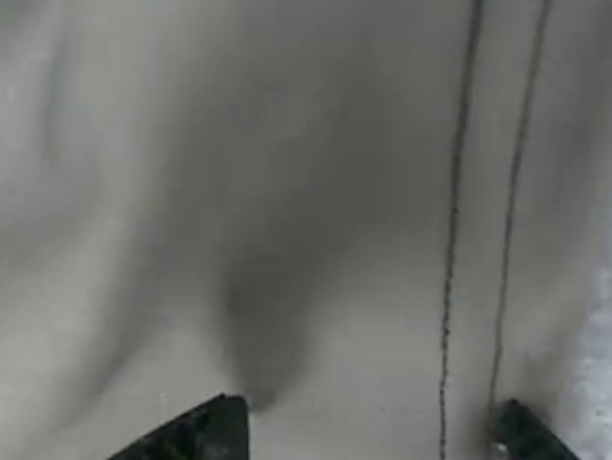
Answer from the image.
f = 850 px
[request] Where along the depth axis is the olive shirt at (61, 208), counting from the camera in mm?
[reply] 113 mm.
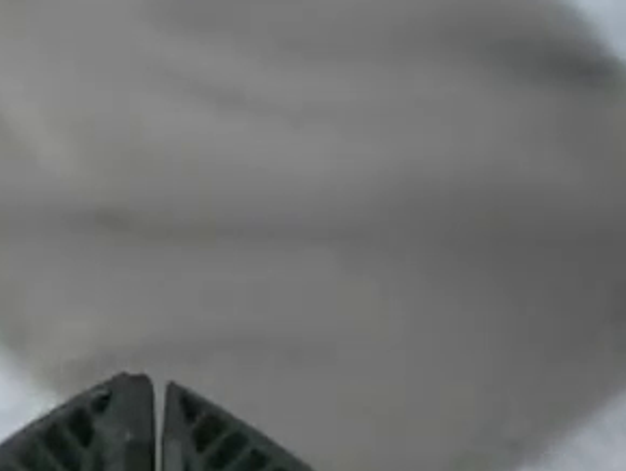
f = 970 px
[request] Where along the depth axis is the dark olive shirt at (221, 117), counting from the camera in mm?
[reply] 220 mm.
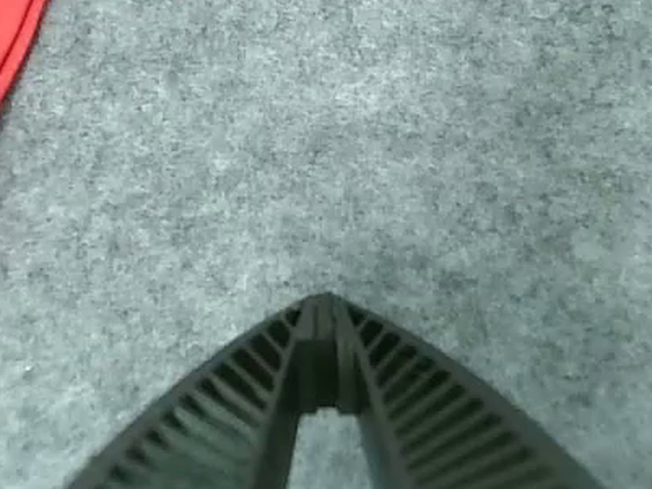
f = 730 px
[request] Where along the depth axis is the point at (555, 470), counting from the camera in mm?
[reply] 86 mm.
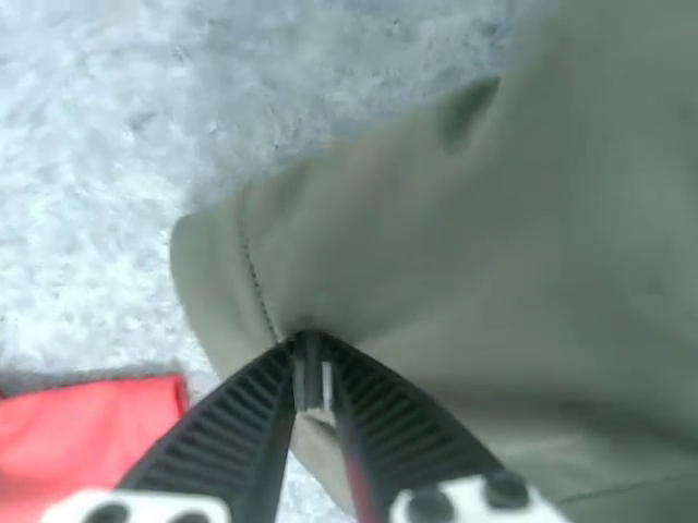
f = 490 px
[request] Where along the depth axis is the red shirt at (87, 420), counting from the camera in mm?
[reply] 145 mm.
